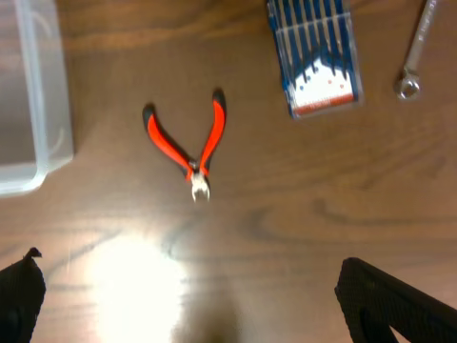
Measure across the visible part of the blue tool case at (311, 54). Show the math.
Physical span ≈ 7.8 cm
Endpoints: (279, 60), (356, 46)
Span in the image = √((356 − 279)² + (60 − 46)²) = 78 px
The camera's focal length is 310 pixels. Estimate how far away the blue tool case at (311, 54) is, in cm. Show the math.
Distance = focal length × physical span / span in the image = 310 × 7.8 / 78 = 31.0 cm
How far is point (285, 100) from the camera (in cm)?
31.5
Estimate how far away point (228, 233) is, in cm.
33.1
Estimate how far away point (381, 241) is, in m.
0.335
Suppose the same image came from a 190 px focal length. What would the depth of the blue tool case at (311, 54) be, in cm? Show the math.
Distance = focal length × physical span / span in the image = 190 × 7.8 / 78 = 19.0 cm
